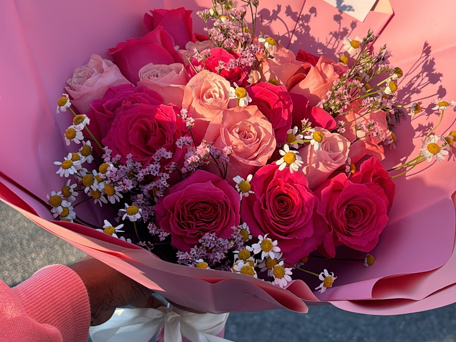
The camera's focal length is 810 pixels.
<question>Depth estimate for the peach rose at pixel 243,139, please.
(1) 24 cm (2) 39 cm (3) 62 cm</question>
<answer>3</answer>
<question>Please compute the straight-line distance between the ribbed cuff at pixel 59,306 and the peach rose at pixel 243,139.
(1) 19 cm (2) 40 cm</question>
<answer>1</answer>
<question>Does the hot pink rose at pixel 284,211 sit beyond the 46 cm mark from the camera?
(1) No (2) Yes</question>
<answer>2</answer>
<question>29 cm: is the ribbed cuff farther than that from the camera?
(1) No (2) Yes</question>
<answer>2</answer>
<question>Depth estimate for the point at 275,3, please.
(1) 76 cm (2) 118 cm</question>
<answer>1</answer>
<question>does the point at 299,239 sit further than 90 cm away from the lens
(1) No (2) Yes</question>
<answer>1</answer>
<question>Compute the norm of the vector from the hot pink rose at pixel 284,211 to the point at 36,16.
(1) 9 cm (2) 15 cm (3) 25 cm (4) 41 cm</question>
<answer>3</answer>
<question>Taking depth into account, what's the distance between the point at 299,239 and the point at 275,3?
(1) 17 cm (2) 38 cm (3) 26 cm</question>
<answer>3</answer>
